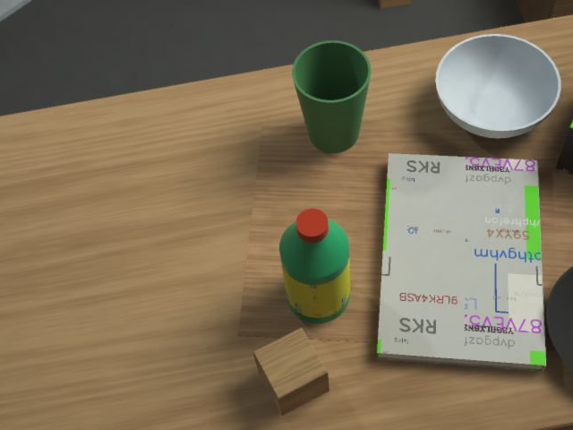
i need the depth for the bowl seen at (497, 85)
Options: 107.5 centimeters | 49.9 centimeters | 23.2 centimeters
107.5 centimeters
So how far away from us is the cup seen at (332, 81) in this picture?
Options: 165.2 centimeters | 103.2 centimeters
103.2 centimeters
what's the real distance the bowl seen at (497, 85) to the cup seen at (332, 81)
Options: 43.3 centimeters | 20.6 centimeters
20.6 centimeters
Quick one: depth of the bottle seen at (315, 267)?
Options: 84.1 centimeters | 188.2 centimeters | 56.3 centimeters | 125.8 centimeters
84.1 centimeters
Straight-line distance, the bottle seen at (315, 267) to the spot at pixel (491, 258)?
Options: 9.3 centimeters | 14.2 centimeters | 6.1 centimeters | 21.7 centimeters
21.7 centimeters
